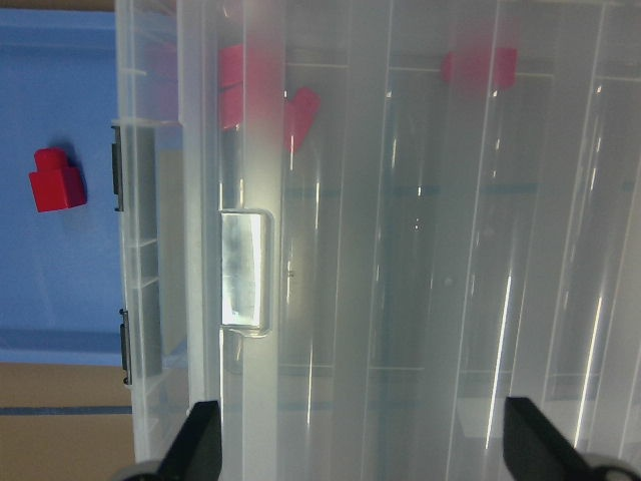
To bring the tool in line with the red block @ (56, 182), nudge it left.
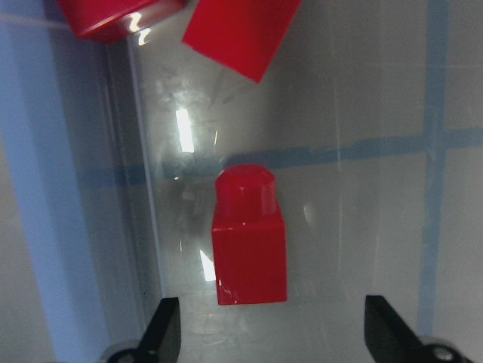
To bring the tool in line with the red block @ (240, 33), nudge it left.
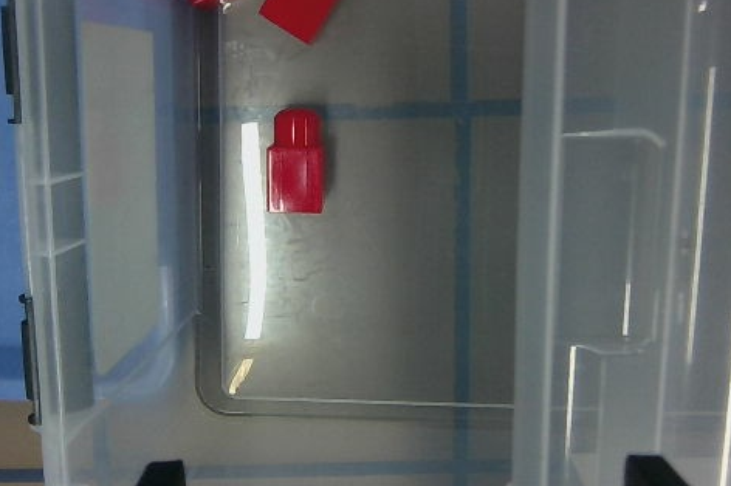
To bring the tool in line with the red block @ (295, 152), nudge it left.
